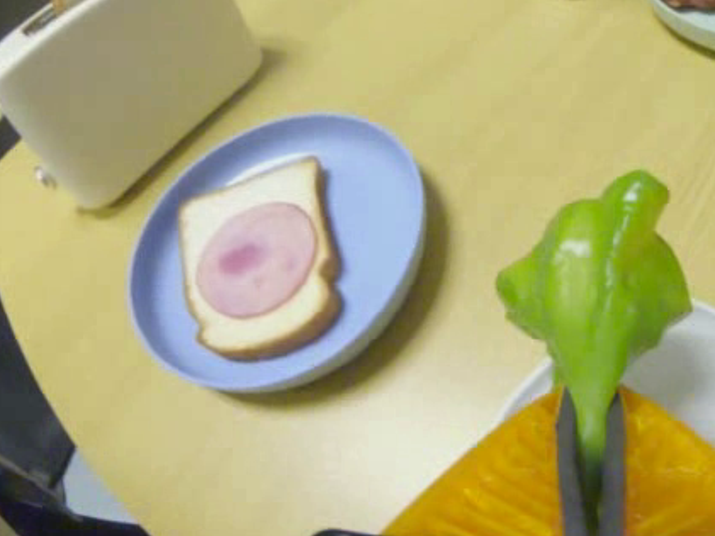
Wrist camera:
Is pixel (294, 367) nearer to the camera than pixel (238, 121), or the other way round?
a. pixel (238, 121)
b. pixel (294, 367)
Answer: b.
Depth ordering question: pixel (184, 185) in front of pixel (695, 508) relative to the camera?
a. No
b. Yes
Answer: a.
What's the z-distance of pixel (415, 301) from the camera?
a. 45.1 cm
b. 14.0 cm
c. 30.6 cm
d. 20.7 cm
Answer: c.
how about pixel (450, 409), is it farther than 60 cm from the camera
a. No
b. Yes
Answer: a.
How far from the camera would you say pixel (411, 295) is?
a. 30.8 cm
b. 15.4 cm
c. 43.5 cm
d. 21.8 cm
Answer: a.
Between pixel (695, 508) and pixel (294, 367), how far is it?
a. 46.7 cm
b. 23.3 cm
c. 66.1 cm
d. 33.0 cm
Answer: b.
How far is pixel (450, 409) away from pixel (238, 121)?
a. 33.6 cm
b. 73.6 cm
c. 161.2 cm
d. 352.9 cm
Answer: a.
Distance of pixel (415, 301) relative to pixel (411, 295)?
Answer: 0.4 cm.
